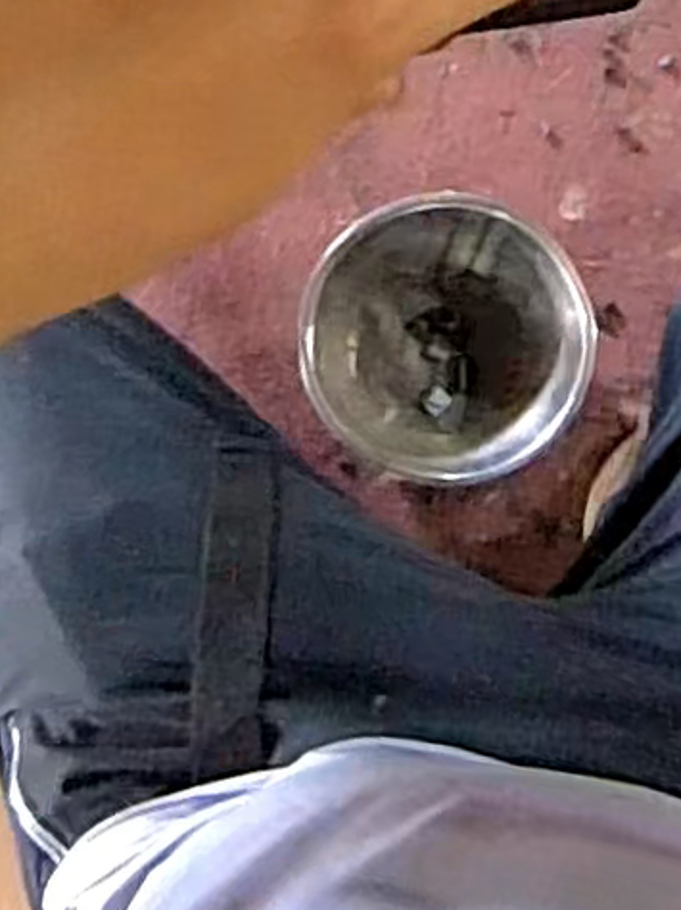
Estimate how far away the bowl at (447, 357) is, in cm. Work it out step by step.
Edge pixels: (298, 338), (598, 338)
True size: about 26.1 cm
Size in the image = 598 - 298 = 300 px
Focal length: about 1250 px
Depth = focal length * true size / size in the image = 1250 * 26.1 / 300 = 108.8 cm
